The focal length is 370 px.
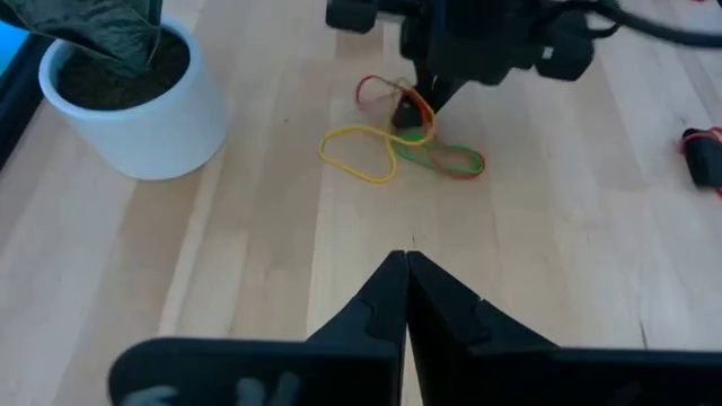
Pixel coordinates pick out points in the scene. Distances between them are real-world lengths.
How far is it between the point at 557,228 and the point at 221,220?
0.261 meters

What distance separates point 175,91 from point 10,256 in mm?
161

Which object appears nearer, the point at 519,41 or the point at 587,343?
the point at 519,41

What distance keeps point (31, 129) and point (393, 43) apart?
327 millimetres

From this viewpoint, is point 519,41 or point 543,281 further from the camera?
point 543,281

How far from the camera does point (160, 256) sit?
0.835ft

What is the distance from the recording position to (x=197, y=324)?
0.236 metres

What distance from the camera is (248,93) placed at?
32.8cm

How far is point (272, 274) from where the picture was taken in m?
0.255

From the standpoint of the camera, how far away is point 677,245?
0.292 metres

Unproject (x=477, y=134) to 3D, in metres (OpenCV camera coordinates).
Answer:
(0.102, -0.064, 0.327)

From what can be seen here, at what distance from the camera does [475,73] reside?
0.698ft

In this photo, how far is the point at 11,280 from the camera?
23.9cm

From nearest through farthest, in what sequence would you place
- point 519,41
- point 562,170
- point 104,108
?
point 519,41, point 104,108, point 562,170

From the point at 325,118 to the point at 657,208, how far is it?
0.963ft

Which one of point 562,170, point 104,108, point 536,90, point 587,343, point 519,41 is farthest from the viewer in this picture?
point 536,90

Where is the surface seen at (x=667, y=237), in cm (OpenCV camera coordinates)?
(24.7, 2.5, 29.4)

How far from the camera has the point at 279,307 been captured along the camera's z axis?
0.246 meters

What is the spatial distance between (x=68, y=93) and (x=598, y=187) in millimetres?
402

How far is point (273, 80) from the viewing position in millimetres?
337

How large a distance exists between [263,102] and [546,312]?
28.5 centimetres

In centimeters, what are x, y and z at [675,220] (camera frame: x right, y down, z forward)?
(26.0, 1.2, 30.2)
